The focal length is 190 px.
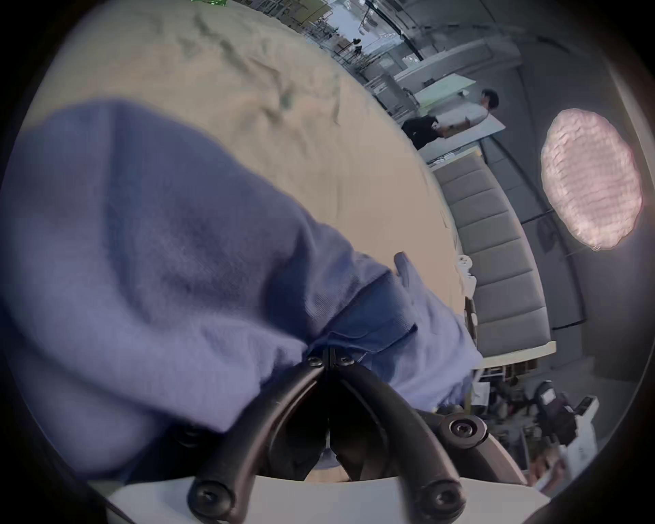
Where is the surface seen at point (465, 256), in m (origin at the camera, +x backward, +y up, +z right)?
(-0.650, 0.027, 0.545)

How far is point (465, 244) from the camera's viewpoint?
2.625 ft

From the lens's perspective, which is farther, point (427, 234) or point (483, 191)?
point (483, 191)

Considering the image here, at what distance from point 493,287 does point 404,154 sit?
2.232 ft

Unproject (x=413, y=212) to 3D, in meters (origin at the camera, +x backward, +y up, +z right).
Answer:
(-0.332, 0.095, 0.159)

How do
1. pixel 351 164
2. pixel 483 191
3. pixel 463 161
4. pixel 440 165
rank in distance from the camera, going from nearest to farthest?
pixel 351 164
pixel 483 191
pixel 463 161
pixel 440 165

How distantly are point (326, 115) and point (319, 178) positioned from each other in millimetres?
121

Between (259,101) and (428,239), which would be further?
(428,239)

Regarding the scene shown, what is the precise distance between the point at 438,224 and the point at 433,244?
0.177 metres

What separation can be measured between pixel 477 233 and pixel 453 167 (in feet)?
1.593

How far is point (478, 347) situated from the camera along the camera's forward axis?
2.010 feet

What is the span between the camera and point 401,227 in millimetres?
262

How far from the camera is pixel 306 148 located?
0.476 feet

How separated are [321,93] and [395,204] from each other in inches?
7.63

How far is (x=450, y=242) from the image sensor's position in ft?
2.028

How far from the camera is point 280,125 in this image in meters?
0.128

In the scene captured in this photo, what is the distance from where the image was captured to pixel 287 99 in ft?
0.459

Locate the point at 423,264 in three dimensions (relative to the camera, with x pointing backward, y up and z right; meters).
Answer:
(-0.299, -0.002, 0.159)

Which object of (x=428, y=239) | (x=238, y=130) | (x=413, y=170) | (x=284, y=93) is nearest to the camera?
(x=238, y=130)

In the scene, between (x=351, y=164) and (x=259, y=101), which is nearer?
(x=259, y=101)

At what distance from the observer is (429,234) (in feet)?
1.258

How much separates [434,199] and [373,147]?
18.07 inches

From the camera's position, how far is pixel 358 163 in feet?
0.693
